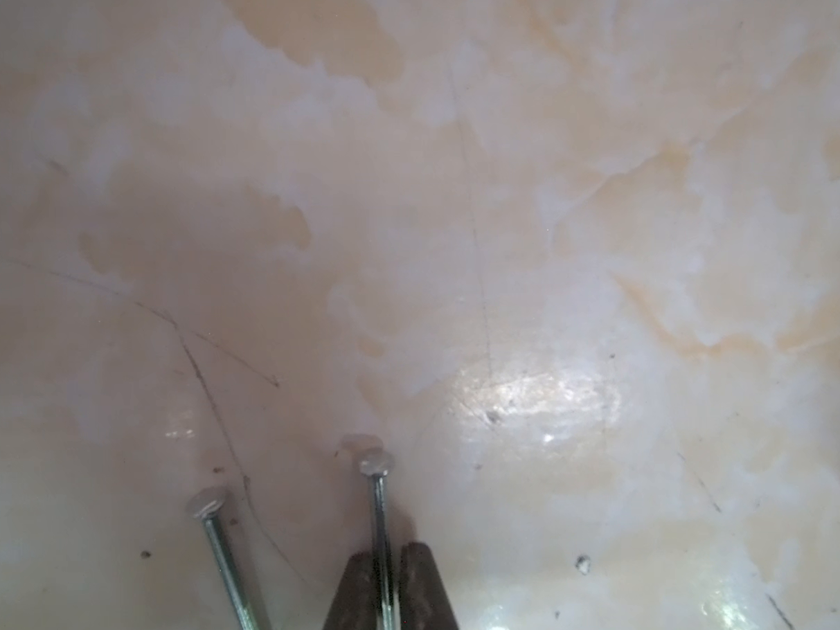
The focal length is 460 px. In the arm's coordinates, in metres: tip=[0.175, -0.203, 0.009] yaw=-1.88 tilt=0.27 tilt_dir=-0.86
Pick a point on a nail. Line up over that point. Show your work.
Nail: at (379, 516)
Where the gripper would land: (382, 574)
Gap right in the picture ≈ 0.000 m
Gap up in the picture ≈ 0.014 m
Picture right, in the arm's axes = (cos(yaw), sin(yaw)) = (cos(-1.88), sin(-1.88)) = (-0.304, -0.953)
Picture up, in the arm's axes = (-sin(yaw), cos(yaw)) = (0.953, -0.304)
Move = gap right × picture right + gap up × picture up = 0.000 × (-0.304, -0.953) + 0.014 × (0.953, -0.304) = (0.013, -0.004) m
Target = tip + move = (0.175, -0.203) + (0.013, -0.004) = (0.188, -0.207) m
Length of the move = √(0.013² + (-0.004)²) = 0.014 m
Already lined up (within 0.02 m)? 0.014 < 0.02, so yes
